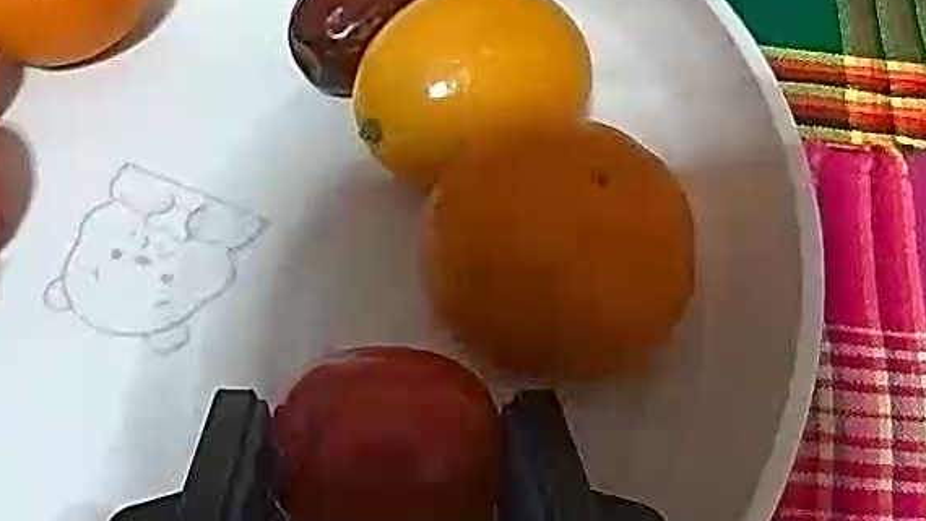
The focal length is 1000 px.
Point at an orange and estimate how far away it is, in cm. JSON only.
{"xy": [558, 247], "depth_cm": 12.2}
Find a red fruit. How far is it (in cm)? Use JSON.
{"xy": [385, 445], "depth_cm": 10.9}
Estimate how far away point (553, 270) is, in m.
0.12
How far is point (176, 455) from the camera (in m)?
0.14
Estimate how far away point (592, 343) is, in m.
0.12
